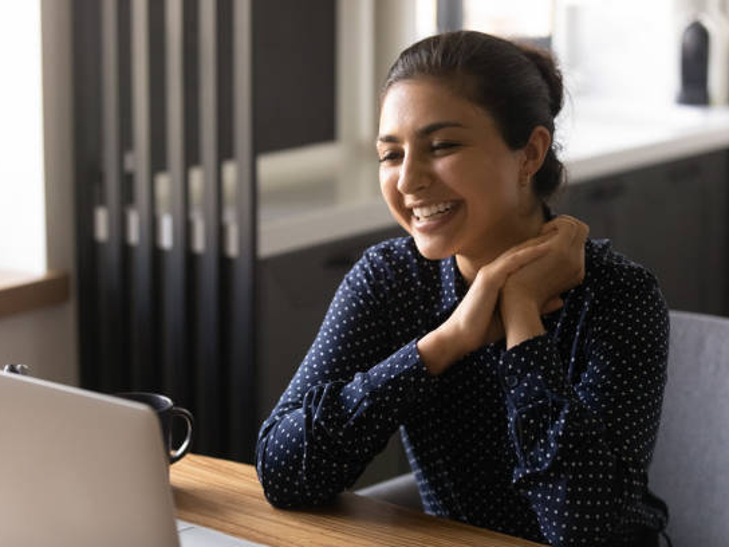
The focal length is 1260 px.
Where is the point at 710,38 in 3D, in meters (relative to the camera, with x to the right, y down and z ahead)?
(1.17, -0.80, 4.26)

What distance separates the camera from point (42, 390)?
101 cm

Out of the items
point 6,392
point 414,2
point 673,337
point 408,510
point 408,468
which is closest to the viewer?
point 6,392

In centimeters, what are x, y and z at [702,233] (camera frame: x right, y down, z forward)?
(103, -12, 383)

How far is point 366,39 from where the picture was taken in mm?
3156

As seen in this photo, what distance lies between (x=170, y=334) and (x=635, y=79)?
245 centimetres

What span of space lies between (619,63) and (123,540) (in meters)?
3.57

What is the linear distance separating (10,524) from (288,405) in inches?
19.0

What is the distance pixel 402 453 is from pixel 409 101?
1381mm

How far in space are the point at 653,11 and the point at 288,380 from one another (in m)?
2.37

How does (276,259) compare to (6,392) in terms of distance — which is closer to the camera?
(6,392)

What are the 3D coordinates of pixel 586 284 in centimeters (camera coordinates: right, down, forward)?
(27, 1, 151)

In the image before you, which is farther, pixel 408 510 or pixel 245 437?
pixel 245 437

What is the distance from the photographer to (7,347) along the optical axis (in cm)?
236

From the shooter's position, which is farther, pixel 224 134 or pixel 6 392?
pixel 224 134

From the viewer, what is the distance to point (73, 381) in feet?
8.29

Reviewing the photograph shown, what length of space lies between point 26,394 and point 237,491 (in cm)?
44

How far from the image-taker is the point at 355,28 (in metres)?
3.14

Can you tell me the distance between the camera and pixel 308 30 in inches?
116

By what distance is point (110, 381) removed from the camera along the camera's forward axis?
247 centimetres

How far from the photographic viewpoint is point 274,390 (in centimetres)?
241

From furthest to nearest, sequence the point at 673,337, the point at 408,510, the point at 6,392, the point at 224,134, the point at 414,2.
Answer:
the point at 414,2 > the point at 224,134 > the point at 673,337 > the point at 408,510 > the point at 6,392

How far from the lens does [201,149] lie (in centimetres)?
224
